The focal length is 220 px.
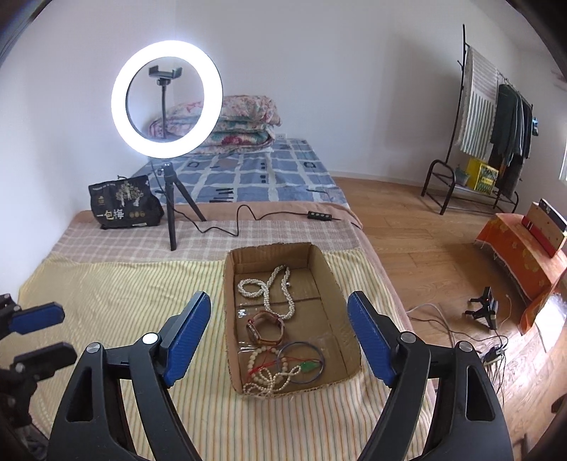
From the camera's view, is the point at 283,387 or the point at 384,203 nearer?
the point at 283,387

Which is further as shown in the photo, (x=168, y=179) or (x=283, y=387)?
(x=168, y=179)

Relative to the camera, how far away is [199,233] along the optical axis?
0.530m

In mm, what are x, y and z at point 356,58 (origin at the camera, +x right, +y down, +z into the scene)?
(582, -1330, 1159)

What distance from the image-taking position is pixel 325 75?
126.7 centimetres

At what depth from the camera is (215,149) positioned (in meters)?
1.119

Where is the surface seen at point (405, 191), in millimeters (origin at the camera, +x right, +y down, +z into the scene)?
(1122, -393, 1667)

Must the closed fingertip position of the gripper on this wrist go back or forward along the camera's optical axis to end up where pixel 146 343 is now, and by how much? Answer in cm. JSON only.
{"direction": "back", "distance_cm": 6.3}

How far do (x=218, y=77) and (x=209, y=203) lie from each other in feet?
1.331

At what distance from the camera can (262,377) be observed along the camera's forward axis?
0.257m

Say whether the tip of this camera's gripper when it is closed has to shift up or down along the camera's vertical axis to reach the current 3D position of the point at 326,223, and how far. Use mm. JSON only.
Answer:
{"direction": "up", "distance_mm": 70}

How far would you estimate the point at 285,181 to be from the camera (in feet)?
2.786

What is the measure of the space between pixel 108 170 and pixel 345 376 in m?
1.103

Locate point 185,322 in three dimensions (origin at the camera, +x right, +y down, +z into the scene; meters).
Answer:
(-0.042, 0.039, 0.086)

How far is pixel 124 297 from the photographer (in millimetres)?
349

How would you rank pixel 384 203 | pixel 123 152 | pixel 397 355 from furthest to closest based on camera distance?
pixel 384 203, pixel 123 152, pixel 397 355

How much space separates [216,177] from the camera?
2.861ft

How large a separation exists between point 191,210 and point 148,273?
0.263 metres

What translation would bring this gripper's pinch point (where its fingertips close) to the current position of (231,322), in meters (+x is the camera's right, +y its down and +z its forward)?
(-0.073, 0.094, 0.177)

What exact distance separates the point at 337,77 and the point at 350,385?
1761 mm

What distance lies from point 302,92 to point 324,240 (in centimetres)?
135.0

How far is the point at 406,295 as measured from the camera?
2.593 ft

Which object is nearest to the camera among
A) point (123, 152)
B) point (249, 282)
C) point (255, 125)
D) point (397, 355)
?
point (397, 355)

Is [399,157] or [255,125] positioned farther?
[399,157]

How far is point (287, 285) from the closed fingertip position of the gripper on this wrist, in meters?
0.271

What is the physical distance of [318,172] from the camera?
96.8 centimetres

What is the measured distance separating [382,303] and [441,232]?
4.033 ft
